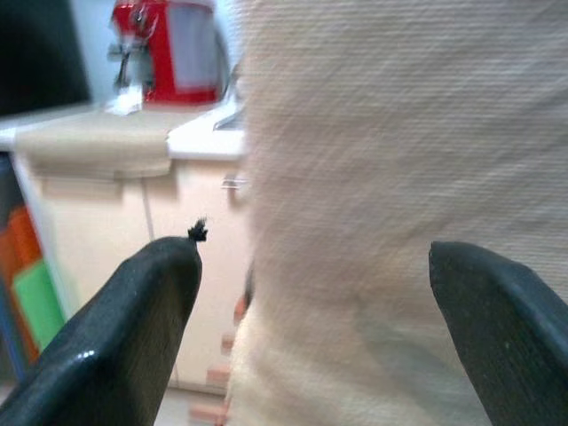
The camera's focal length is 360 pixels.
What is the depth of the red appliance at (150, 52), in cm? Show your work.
Physical size ≈ 27.3 cm
Endpoints: (114, 52), (219, 52)
Apparent size = 219 - 114 = 105 px
Depth = focal length · physical size / apparent size = 360 · 27.3 / 105 = 93.6 cm
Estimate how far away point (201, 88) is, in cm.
92.9
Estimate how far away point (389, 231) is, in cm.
13.2
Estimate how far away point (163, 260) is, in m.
0.078
